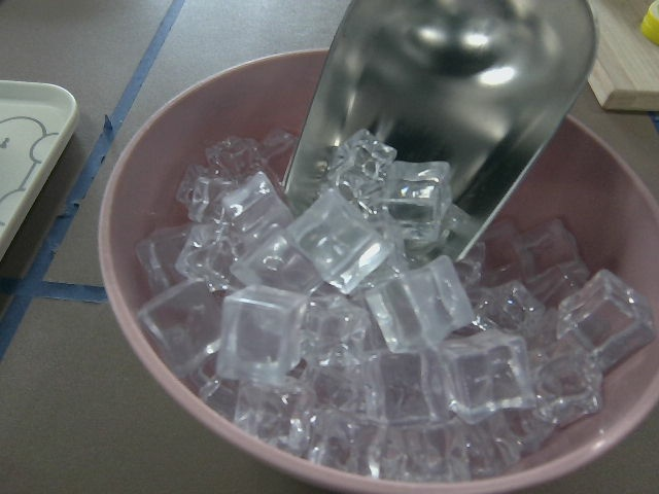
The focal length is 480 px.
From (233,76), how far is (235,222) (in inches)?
2.70

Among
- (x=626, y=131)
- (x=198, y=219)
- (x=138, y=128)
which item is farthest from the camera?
(x=626, y=131)

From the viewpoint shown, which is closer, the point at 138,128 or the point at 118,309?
the point at 118,309

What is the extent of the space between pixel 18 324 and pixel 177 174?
4.75 inches

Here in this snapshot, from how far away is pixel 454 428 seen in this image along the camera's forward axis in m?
0.166

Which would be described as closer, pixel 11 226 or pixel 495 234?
pixel 495 234

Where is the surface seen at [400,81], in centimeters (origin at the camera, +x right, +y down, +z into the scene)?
(3.0, -7.1, 20.3)

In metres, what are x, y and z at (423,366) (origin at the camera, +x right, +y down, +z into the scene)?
(0.033, 0.042, 0.170)

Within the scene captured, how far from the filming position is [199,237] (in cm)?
19.3

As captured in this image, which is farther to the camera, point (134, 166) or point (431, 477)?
point (134, 166)

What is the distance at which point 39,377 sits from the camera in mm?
226

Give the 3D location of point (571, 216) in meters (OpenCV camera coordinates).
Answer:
(0.110, -0.015, 0.219)

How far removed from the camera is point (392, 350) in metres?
0.171

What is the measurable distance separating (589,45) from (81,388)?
26.1 centimetres

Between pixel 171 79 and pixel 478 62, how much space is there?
0.252m

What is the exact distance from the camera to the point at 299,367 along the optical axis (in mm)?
168

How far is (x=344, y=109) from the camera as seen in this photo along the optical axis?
21.0cm

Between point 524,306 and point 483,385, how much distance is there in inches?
1.92

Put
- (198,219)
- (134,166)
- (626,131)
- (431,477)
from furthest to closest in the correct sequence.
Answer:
(626,131) > (198,219) > (134,166) > (431,477)

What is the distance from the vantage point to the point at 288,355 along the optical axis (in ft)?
0.546

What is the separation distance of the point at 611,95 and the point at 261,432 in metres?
0.367

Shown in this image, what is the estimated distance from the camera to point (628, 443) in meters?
0.225

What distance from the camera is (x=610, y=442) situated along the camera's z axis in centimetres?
13.9
